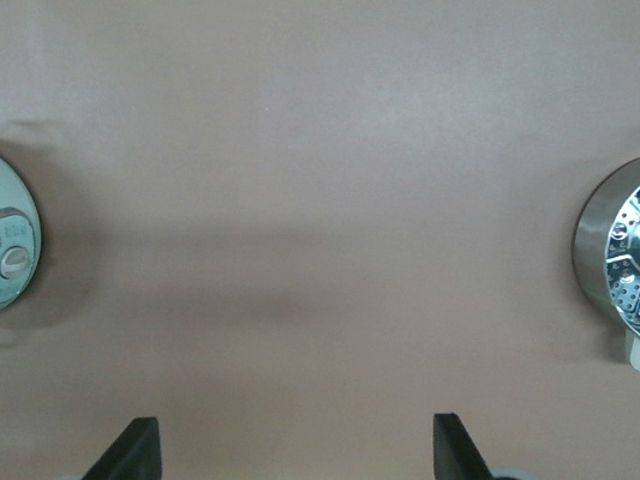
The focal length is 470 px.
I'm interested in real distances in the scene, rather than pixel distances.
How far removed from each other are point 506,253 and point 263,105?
36.9 cm

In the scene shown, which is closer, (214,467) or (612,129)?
(612,129)

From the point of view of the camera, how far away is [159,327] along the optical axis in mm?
661

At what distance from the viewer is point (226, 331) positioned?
0.654 m

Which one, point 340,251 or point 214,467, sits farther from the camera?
point 214,467

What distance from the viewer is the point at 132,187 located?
629 mm

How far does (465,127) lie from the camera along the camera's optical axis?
22.89 inches

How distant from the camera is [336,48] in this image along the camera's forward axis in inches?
22.73

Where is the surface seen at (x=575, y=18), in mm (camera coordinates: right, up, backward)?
(305, 264, -550)

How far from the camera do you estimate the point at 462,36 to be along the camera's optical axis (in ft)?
1.848

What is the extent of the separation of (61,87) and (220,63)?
8.40 inches

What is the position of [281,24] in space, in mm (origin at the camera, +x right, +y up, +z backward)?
(-47, 265, -578)

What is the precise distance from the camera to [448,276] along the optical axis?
61.5cm

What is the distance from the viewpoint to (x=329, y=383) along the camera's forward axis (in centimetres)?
65.5

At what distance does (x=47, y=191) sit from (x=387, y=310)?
491 mm

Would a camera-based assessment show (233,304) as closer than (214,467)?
Yes

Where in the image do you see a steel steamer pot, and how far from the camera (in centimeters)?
(603, 219), 54.3 centimeters

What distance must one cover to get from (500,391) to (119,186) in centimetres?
59.4
